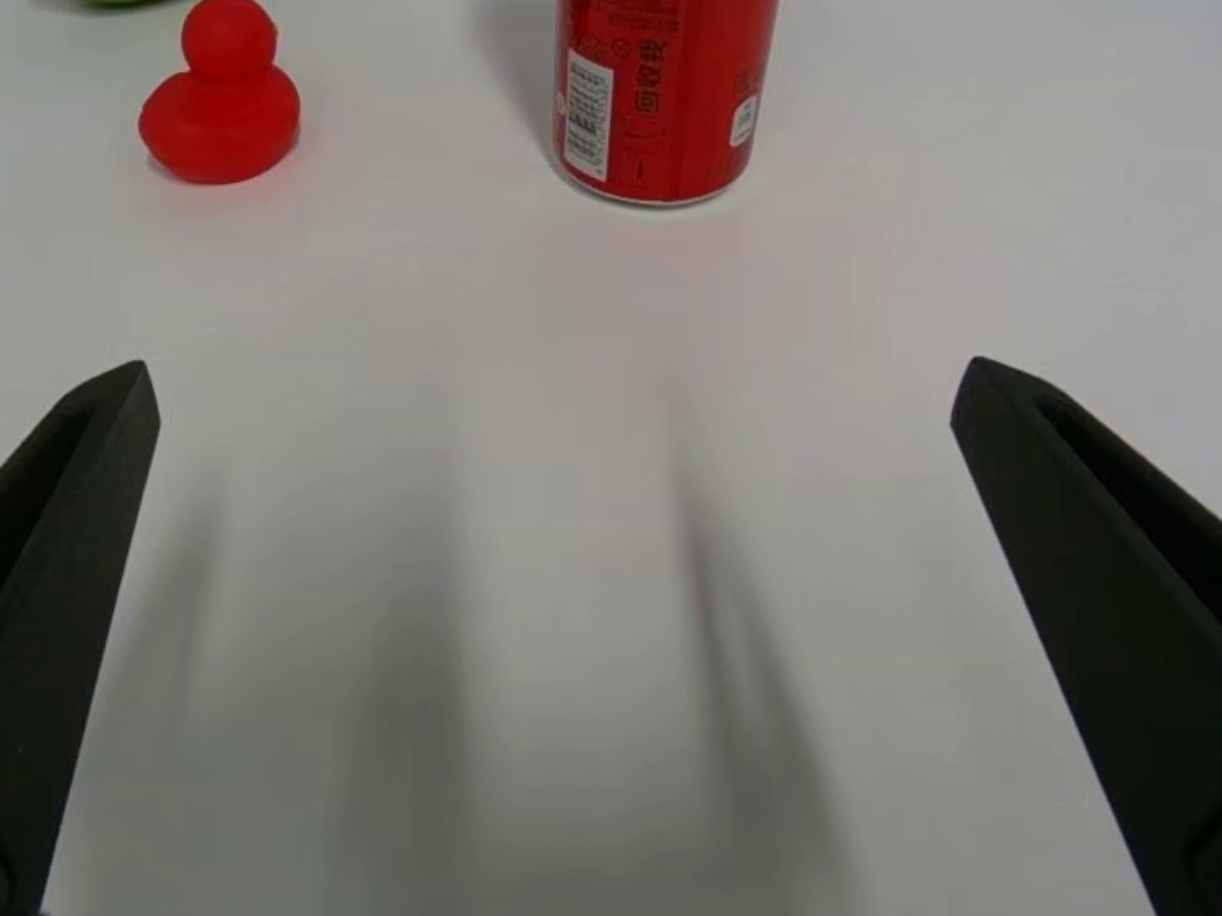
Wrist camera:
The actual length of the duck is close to 5 cm.
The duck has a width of 4 cm.
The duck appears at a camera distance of 30 cm.
